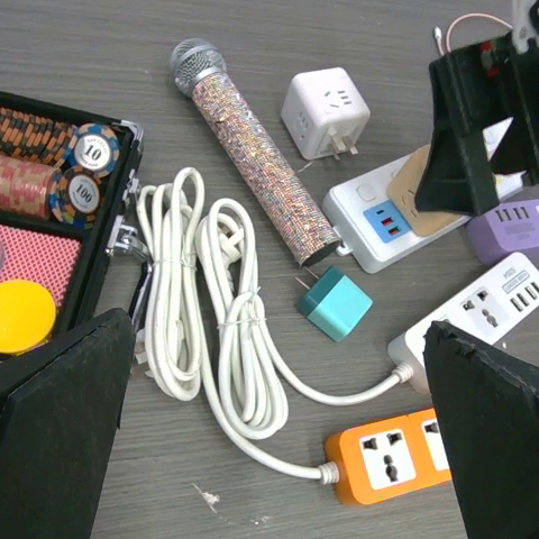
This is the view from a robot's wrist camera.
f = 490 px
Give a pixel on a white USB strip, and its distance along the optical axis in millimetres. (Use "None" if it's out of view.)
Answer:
(487, 309), 400 mm
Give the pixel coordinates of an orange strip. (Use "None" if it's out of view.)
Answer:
(381, 455)
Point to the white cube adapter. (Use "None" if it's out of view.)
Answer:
(325, 112)
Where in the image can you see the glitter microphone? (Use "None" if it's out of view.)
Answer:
(257, 140)
